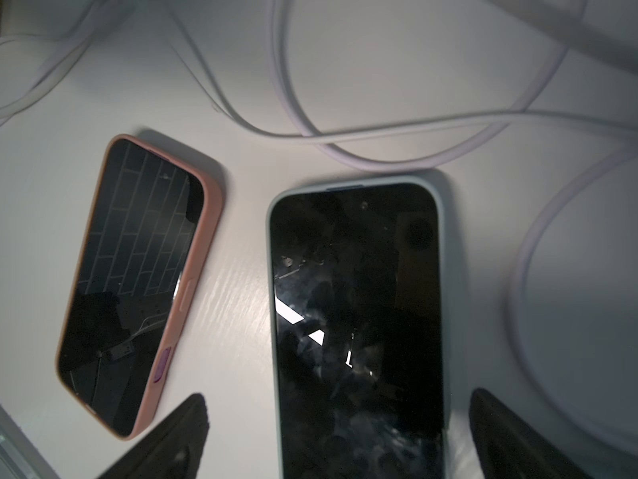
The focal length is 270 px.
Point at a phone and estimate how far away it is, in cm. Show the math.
Pixel: (156, 210)
Endpoints: (88, 409), (171, 156)
Span in pixels = sqrt((171 - 88)^2 + (409 - 156)^2) = 266 px
True span: about 14.7 cm
Distance from the camera = focal length * true span / span in pixels = 270 * 14.7 / 266 = 14.9 cm
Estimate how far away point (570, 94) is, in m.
0.094
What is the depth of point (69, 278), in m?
0.172
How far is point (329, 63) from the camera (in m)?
0.119
